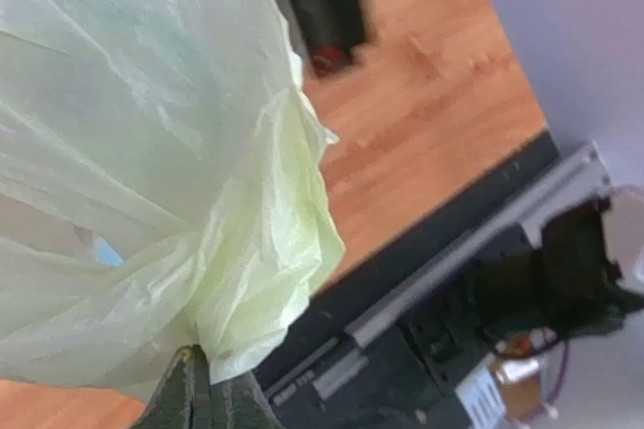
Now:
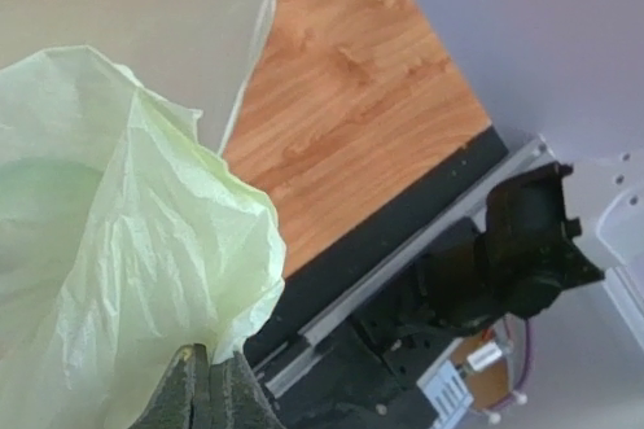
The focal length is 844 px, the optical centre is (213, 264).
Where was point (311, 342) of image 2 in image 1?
[359, 343]
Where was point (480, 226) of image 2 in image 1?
[531, 238]
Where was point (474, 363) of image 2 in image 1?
[510, 373]
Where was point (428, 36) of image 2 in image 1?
[495, 31]
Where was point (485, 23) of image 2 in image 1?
[553, 23]
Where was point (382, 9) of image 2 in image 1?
out of view
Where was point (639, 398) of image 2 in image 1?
out of view
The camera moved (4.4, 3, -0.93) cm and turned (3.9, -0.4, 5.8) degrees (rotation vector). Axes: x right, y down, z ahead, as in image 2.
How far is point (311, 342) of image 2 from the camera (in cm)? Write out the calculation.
In image 1: (359, 343)
Lens distortion: small
With the camera's turn undone = (359, 343) rotated by (-3.9, 0.4, -5.8) degrees = (377, 386)
Parallax in x = 377 - 311 = 66 px
Pixels from centre = 377 - 213 = 164 px
Depth = (focal length * move right - pixels from centre * move ahead) / parallax = (844 * 4.4 - 164 * (-0.93)) / 66 = (3713.6 - (-152.52)) / 66 = 3866.12 / 66 = 58.6 cm
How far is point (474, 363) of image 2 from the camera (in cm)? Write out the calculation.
In image 1: (510, 373)
Lens distortion: small
With the camera's turn undone = (510, 373) rotated by (-3.9, 0.4, -5.8) degrees = (532, 401)
Parallax in x = 532 - 474 = 58 px
Pixels from centre = 532 - 213 = 319 px
Depth = (focal length * move right - pixels from centre * move ahead) / parallax = (844 * 4.4 - 319 * (-0.93)) / 58 = (3713.6 - (-296.67)) / 58 = 4010.27 / 58 = 69.1 cm
